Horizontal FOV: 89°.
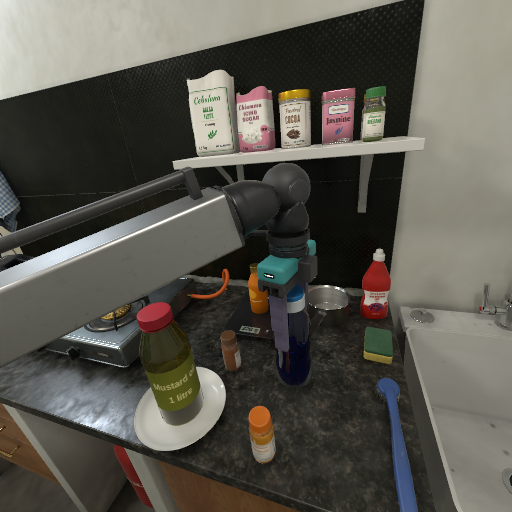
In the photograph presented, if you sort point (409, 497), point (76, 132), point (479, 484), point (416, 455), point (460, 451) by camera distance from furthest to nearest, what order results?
point (76, 132) → point (460, 451) → point (479, 484) → point (416, 455) → point (409, 497)

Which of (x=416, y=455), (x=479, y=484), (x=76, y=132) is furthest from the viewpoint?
(x=76, y=132)

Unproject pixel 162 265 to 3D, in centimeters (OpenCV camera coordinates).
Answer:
(-10.9, 1.1, 30.2)

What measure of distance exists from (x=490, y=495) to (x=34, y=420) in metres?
1.355

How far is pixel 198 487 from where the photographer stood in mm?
687

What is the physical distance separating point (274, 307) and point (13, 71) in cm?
140.0

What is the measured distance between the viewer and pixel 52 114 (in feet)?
3.373

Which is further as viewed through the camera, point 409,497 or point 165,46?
point 165,46

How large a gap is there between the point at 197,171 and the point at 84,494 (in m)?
1.361

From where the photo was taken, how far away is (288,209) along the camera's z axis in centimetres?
37.0

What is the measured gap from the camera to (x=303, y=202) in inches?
14.76

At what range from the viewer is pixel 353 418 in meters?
0.528

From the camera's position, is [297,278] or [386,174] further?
[386,174]

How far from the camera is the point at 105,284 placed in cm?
28.0

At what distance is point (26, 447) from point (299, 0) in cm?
181.4

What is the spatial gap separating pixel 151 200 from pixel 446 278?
1.101 meters

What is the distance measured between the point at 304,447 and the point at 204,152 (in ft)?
2.455

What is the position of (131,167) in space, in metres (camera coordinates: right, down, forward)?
(-0.490, -0.348, 1.015)

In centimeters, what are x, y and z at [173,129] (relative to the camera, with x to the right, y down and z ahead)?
(-28.7, -44.0, 89.7)

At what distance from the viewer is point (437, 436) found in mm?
519

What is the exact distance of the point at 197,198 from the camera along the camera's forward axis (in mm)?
323

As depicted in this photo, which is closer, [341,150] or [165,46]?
[341,150]

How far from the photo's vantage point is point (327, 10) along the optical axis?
2.134ft
